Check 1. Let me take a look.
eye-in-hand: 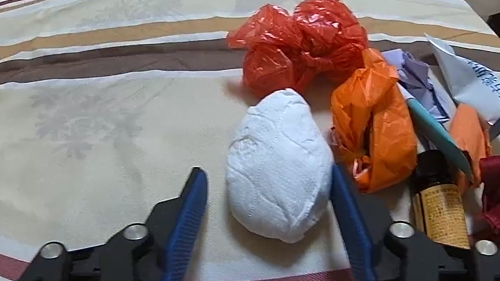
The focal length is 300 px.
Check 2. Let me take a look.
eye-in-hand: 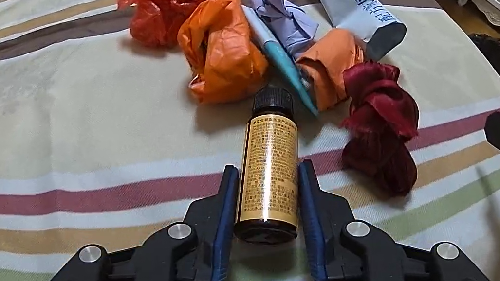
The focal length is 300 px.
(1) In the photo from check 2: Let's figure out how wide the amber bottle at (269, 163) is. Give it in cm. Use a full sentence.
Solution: The span of the amber bottle at (269, 163) from edge to edge is 2.1 cm.
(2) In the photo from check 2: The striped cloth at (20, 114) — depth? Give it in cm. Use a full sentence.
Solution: Along the camera's viewing axis, the striped cloth at (20, 114) is 14.0 cm out.
